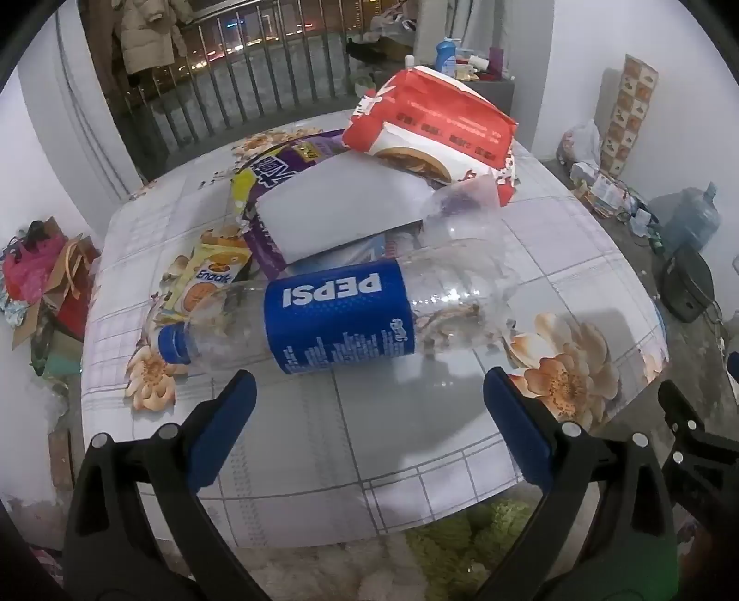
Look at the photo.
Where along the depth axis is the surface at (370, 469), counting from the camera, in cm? 14.8 centimeters
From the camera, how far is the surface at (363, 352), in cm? 15.0 centimeters
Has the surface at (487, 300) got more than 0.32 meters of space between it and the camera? No
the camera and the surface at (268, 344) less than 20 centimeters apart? Yes
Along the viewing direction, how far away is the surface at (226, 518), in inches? 5.0 inches
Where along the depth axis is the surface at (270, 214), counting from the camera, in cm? 20.4 centimeters
